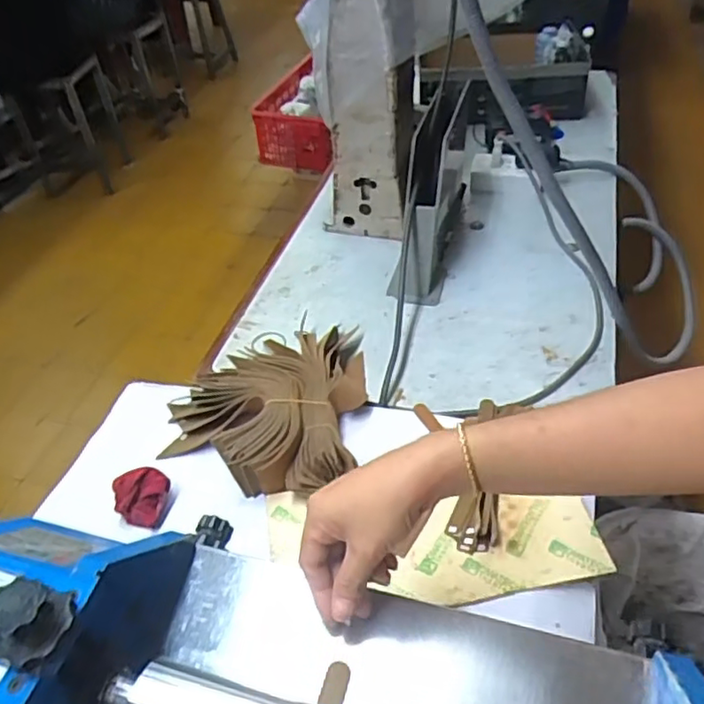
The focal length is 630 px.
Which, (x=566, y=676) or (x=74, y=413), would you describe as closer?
(x=566, y=676)

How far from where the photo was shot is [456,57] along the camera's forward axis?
1.09 meters

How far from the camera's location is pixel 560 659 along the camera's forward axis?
1.342 feet

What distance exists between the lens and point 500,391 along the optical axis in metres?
0.77

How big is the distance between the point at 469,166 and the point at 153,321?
134.5 centimetres

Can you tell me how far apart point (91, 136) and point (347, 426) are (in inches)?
90.41

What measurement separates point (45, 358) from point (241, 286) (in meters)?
0.67

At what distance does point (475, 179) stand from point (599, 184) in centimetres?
21.1

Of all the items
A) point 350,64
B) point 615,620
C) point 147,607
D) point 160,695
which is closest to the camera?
point 160,695

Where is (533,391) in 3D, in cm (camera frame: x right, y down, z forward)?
(21.7, 4.7, 75.9)

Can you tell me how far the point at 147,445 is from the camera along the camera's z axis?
747 mm

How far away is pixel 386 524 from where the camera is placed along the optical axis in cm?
40.0

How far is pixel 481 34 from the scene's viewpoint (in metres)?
0.57

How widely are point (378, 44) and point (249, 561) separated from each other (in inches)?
25.72

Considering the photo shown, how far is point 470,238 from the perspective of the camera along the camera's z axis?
39.93 inches

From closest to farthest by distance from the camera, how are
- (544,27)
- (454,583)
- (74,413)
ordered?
1. (454,583)
2. (544,27)
3. (74,413)

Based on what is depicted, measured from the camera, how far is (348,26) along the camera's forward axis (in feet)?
2.63

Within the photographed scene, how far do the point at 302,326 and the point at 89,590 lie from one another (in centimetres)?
53.1

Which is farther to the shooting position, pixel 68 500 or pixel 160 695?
pixel 68 500

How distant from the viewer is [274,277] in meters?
0.95

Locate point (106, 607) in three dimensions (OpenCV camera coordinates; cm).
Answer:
(-14.8, 15.5, 38.3)

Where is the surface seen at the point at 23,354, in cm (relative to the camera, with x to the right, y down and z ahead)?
(-108.2, 0.7, 208.6)

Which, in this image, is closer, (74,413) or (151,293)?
(74,413)
